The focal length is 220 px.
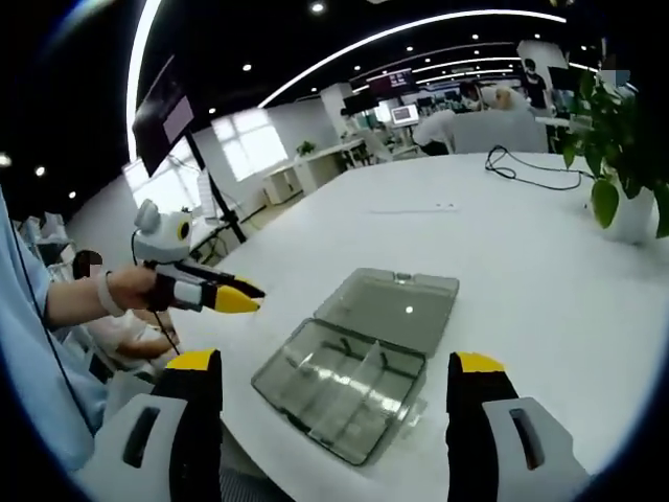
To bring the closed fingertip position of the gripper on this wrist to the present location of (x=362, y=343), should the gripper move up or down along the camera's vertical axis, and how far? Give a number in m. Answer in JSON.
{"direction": "down", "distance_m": 0.035}

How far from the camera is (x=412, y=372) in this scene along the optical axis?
0.637 feet

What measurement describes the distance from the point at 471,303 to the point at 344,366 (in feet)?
0.59

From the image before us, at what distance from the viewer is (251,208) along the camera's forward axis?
4757 millimetres

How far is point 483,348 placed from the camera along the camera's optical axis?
186mm

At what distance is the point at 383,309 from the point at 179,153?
5163mm

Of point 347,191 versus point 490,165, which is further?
point 347,191

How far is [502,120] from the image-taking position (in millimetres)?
648

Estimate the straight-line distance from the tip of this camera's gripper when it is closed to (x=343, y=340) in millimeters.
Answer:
132

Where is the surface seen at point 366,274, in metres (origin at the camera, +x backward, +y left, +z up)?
(-0.332, -0.046, -0.027)

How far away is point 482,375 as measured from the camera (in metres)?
0.08

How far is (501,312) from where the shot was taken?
20.8 centimetres

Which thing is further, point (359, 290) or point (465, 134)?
point (465, 134)

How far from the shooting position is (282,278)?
47.6 centimetres

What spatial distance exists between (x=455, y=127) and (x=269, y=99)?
526.3 cm

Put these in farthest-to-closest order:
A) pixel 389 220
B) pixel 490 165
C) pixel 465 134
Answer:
pixel 465 134 → pixel 490 165 → pixel 389 220

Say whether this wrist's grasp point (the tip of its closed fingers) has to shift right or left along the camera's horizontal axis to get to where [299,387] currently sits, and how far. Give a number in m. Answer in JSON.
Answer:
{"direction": "left", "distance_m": 0.049}

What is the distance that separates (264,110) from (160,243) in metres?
5.87

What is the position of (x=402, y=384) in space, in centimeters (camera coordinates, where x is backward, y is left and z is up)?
(-19.6, -7.0, -13.3)

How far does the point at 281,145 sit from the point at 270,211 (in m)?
1.90

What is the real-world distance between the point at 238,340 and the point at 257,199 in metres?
4.97

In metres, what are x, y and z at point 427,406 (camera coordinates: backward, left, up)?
(-0.165, -0.088, -0.145)

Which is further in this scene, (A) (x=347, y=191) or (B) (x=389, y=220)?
(A) (x=347, y=191)

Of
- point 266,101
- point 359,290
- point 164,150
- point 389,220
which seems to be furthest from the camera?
point 266,101

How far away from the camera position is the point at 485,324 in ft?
0.68

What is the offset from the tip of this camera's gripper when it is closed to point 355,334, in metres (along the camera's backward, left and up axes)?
(-0.105, -0.018, -0.023)

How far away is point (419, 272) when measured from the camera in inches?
13.06
